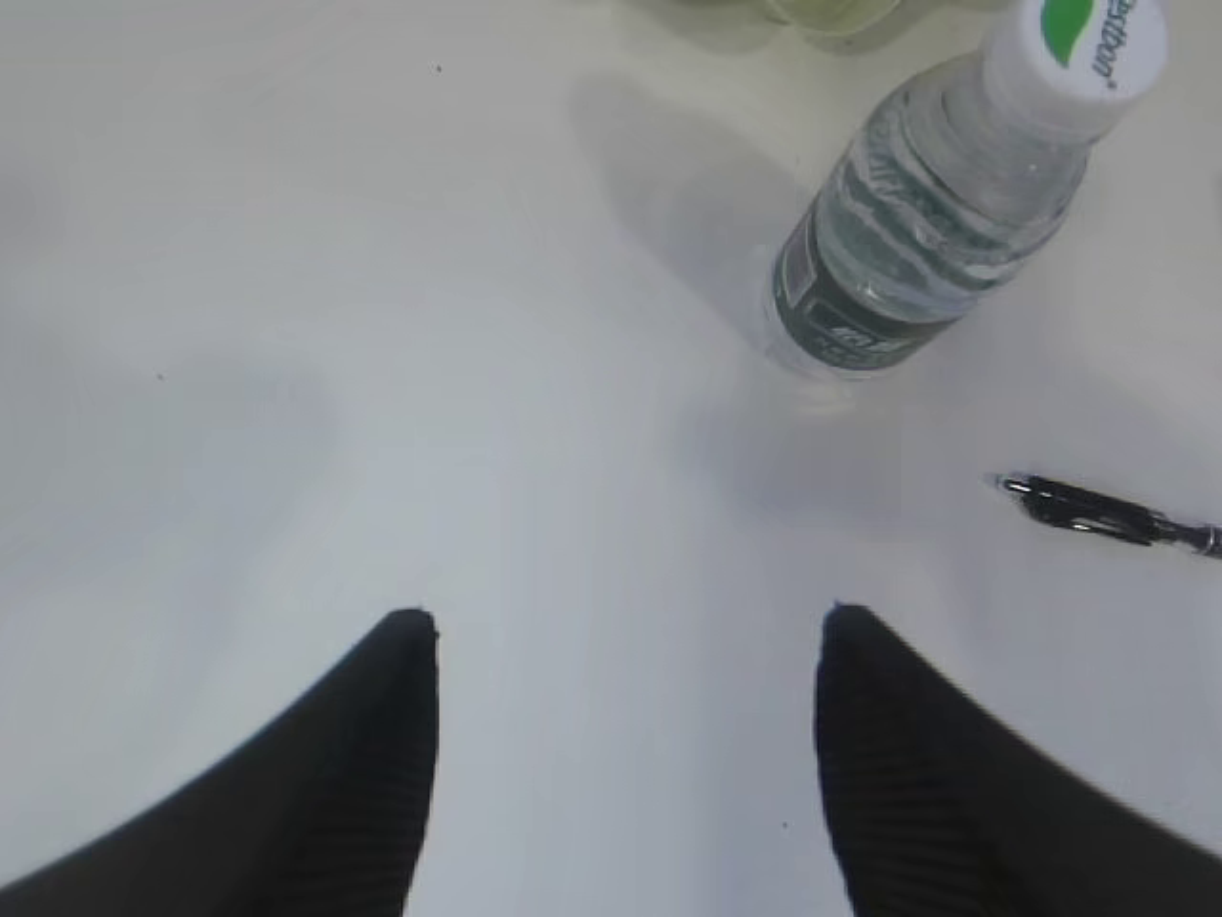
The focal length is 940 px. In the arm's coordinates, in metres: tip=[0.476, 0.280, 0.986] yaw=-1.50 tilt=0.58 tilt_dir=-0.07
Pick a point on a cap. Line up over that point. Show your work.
Cap: at (1072, 65)
Where the gripper would land: (563, 642)
Error right in the picture ≈ 0.089 m
Error up in the picture ≈ 0.114 m
Picture right, in the arm's axes = (cos(yaw), sin(yaw)) = (cos(-1.50), sin(-1.50)) = (0.071, -0.997)
Picture up, in the arm's axes = (-sin(yaw), cos(yaw)) = (0.997, 0.071)
Move = error right · picture right + error up · picture up = 0.089 · (0.071, -0.997) + 0.114 · (0.997, 0.071) = (0.120, -0.081) m
New position = tip + move = (0.476, 0.280) + (0.120, -0.081) = (0.596, 0.199) m
Distance to move = √(0.120² + (-0.081)²) = 0.145 m
Lined up before the move (within 0.02 m)? 0.145 ≥ 0.02, so no
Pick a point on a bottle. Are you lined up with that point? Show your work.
Bottle: at (957, 180)
Where the gripper would land: (563, 642)
Error right in the picture ≈ 0.085 m
Error up in the picture ≈ 0.109 m
Picture right, in the arm's axes = (cos(yaw), sin(yaw)) = (cos(-1.50), sin(-1.50)) = (0.071, -0.997)
Picture up, in the arm's axes = (-sin(yaw), cos(yaw)) = (0.997, 0.071)
Move = error right · picture right + error up · picture up = 0.085 · (0.071, -0.997) + 0.109 · (0.997, 0.071) = (0.115, -0.077) m
New position = tip + move = (0.476, 0.280) + (0.115, -0.077) = (0.591, 0.203) m
Distance to move = √(0.115² + (-0.077)²) = 0.138 m
Lined up (within 0.02 m)? 0.138 ≥ 0.02, so no
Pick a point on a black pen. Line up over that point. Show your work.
Black pen: at (1058, 505)
Where the gripper would land: (563, 642)
Error right in the picture ≈ 0.178 m
Error up in the picture ≈ 0.051 m
Picture right, in the arm's axes = (cos(yaw), sin(yaw)) = (cos(-1.50), sin(-1.50)) = (0.071, -0.997)
Picture up, in the arm's axes = (-sin(yaw), cos(yaw)) = (0.997, 0.071)
Move = error right · picture right + error up · picture up = 0.178 · (0.071, -0.997) + 0.051 · (0.997, 0.071) = (0.063, -0.174) m
New position = tip + move = (0.476, 0.280) + (0.063, -0.174) = (0.539, 0.106) m
Distance to move = √(0.063² + (-0.174)²) = 0.185 m
Lined up before the move (within 0.02 m)? 0.185 ≥ 0.02, so no
